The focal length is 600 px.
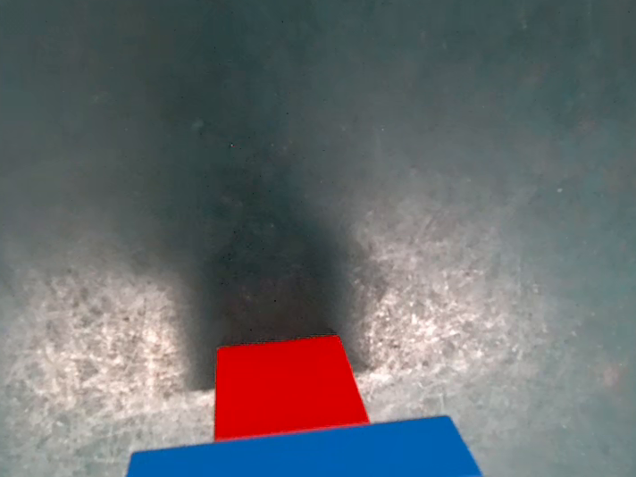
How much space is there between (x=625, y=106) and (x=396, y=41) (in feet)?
0.185

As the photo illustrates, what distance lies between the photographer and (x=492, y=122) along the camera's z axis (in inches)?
5.52

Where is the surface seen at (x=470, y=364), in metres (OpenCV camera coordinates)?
(0.040, 0.031, 0.156)

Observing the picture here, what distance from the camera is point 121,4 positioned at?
12.4 cm

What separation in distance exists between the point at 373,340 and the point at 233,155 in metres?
0.055

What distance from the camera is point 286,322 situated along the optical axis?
14.6cm

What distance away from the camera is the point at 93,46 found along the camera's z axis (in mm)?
126

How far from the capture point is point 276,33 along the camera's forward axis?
0.130 metres

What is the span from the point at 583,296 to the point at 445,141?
5.5 centimetres

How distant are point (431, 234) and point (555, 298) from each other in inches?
1.49

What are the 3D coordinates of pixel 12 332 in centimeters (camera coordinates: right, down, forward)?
(-7.2, 2.1, 13.8)

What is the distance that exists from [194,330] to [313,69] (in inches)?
2.47

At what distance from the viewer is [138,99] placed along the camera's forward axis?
129mm

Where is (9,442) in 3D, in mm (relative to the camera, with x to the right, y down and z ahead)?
(-77, 48, 145)

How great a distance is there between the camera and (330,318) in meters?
0.148

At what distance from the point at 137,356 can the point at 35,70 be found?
63mm

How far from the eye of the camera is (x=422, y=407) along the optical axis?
0.158 meters

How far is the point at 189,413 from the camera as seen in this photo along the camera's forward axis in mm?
150
